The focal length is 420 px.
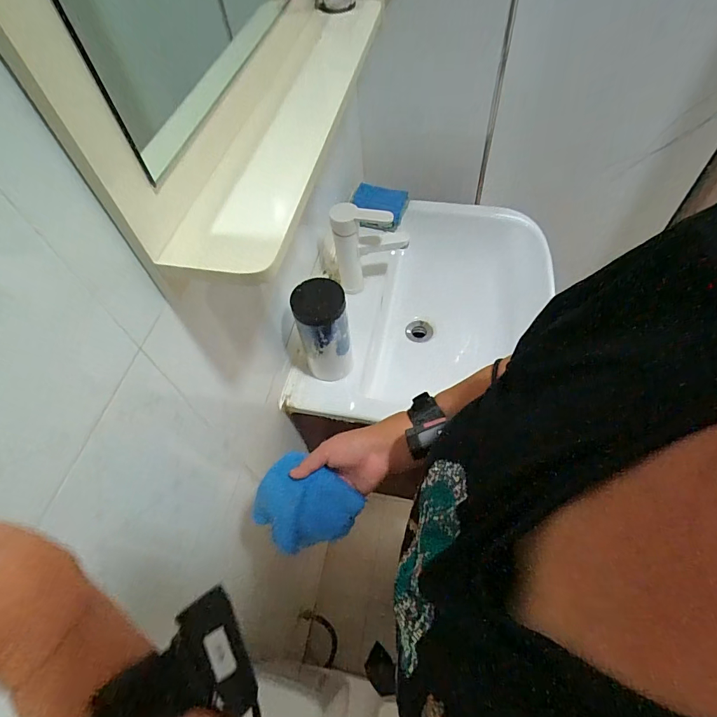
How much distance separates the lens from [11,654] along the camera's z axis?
0.694 feet

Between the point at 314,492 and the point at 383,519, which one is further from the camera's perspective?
the point at 383,519

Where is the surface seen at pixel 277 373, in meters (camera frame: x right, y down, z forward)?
(-0.147, 0.027, 0.760)

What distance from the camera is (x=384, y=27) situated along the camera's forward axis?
519mm

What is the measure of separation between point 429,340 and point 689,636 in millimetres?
894

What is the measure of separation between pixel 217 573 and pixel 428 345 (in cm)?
66.6

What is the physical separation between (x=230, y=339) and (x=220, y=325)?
2.9cm

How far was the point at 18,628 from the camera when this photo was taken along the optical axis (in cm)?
21.2

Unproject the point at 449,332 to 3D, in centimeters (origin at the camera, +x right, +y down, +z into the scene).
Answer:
(22.5, -6.4, 104.3)

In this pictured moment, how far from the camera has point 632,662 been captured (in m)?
0.15

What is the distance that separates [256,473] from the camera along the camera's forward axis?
684mm

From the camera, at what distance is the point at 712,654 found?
13.6cm

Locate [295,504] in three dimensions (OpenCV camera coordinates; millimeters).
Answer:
(-76, 176, 507)

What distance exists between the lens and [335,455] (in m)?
0.50

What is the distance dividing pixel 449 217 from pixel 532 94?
1.025 feet

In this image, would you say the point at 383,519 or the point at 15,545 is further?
the point at 383,519

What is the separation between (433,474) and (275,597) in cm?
97.6

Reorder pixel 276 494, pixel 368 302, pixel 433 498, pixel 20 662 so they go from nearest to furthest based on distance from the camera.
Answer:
1. pixel 20 662
2. pixel 433 498
3. pixel 276 494
4. pixel 368 302

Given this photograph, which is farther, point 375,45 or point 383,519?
point 383,519

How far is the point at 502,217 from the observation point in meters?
1.02

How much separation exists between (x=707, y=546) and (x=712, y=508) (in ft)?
0.04

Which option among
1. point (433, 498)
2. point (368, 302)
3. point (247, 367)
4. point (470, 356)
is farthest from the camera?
point (470, 356)

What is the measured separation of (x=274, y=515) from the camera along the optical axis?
505mm
